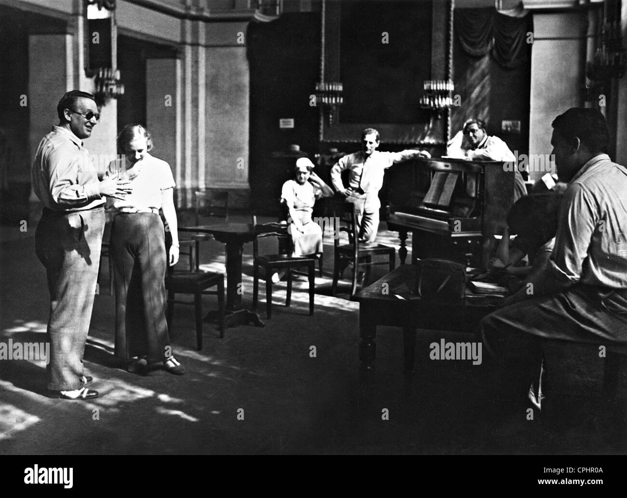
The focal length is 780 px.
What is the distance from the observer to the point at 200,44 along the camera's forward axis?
10.4 m

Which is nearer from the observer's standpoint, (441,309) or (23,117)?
(441,309)

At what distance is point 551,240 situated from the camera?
425 cm

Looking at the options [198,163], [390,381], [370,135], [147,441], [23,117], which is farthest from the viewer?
[23,117]

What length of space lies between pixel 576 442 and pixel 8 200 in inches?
381

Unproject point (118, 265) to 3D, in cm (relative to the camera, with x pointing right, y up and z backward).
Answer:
(-130, -11, -520)

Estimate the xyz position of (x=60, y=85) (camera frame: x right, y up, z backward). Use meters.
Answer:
(-2.85, 1.83, -8.79)

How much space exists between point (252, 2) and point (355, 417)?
9.72 meters

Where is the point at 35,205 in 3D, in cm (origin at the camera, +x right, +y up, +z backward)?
(-217, 34, -611)

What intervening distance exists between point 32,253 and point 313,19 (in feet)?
26.4

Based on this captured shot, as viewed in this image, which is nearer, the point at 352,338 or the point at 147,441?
the point at 147,441

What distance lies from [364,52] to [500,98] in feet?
9.15

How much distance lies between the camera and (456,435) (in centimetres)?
400

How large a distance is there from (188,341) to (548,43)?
778 centimetres

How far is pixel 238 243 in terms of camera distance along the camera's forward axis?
21.6 feet

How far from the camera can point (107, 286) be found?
26.4 ft

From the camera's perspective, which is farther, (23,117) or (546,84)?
(23,117)

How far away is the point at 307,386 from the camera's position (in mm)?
4895

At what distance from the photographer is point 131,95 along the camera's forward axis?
12.8 metres

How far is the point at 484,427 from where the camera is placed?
160 inches

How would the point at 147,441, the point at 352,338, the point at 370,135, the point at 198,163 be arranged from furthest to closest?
the point at 198,163
the point at 370,135
the point at 352,338
the point at 147,441

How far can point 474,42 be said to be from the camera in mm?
13172

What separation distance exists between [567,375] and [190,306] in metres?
3.82
